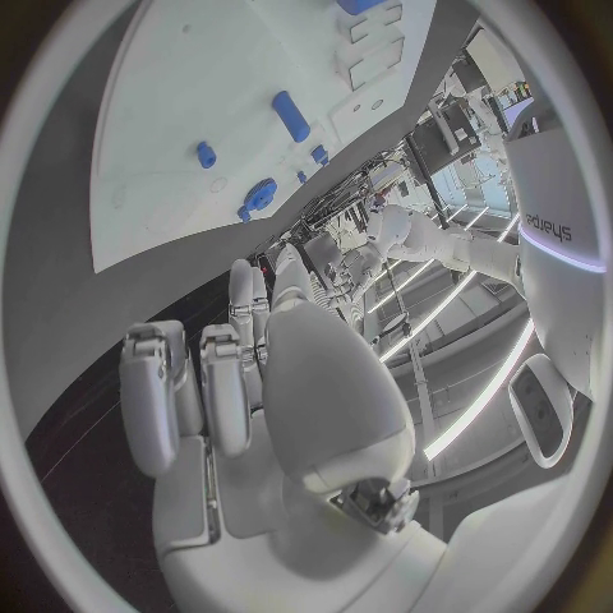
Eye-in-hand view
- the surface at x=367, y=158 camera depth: 53.0 cm
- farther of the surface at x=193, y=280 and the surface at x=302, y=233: the surface at x=302, y=233
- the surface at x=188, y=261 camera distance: 31.7 cm
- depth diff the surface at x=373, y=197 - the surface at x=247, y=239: 49.6 cm
